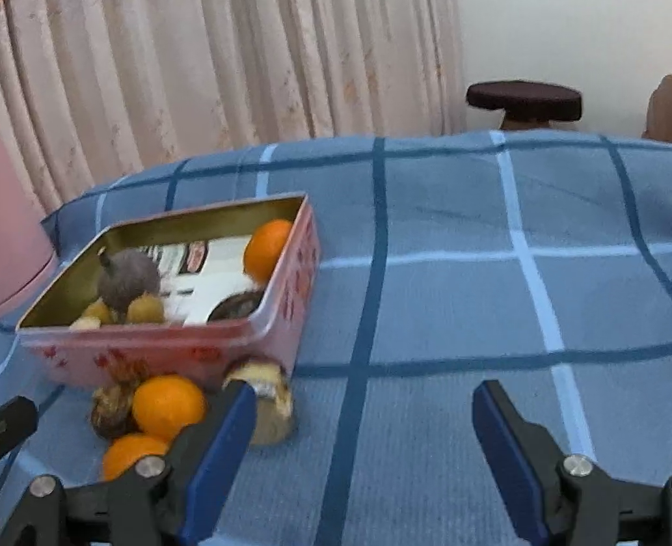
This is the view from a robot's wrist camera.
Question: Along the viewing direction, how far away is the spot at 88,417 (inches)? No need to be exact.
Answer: 8in

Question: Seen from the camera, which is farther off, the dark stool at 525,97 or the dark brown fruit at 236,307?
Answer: The dark stool

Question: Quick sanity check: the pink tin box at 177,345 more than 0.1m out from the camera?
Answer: Yes

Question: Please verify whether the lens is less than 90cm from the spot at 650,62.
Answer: No

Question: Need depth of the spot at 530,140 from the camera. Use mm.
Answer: 297mm

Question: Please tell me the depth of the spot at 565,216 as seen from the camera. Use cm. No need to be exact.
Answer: 27cm

